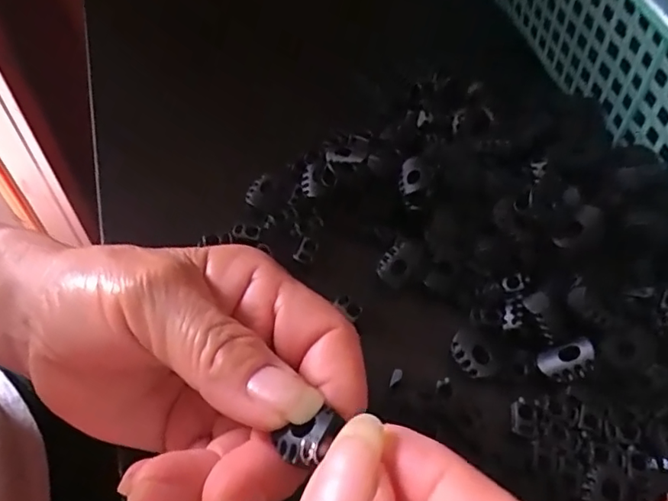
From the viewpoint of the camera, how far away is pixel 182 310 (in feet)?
0.508

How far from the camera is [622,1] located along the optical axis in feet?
0.765

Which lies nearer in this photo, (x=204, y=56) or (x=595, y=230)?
(x=595, y=230)

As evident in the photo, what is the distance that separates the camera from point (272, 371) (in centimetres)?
15.0

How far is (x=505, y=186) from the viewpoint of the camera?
23.9 cm

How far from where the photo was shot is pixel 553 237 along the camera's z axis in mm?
230

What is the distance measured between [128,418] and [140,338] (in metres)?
0.045

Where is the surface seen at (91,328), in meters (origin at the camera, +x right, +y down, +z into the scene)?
(-0.073, 0.024, 0.161)

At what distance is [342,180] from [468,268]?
68 mm

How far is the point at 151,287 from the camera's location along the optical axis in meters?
0.156

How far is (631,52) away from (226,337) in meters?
0.212

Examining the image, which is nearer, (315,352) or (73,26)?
(315,352)

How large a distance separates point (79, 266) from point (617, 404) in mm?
204

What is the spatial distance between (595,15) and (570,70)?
3.8 centimetres

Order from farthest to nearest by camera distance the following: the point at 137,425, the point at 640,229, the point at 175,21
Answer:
the point at 175,21, the point at 640,229, the point at 137,425

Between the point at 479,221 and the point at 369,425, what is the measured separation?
14.0cm

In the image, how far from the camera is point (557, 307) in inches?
8.91

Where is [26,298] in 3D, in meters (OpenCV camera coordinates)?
(-0.103, 0.016, 0.178)

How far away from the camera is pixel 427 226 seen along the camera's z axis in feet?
0.808

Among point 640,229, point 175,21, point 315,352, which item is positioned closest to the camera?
point 315,352

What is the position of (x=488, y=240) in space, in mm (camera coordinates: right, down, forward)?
(66, -4, 240)

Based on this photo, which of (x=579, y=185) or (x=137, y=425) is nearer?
(x=137, y=425)

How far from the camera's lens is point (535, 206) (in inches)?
9.07
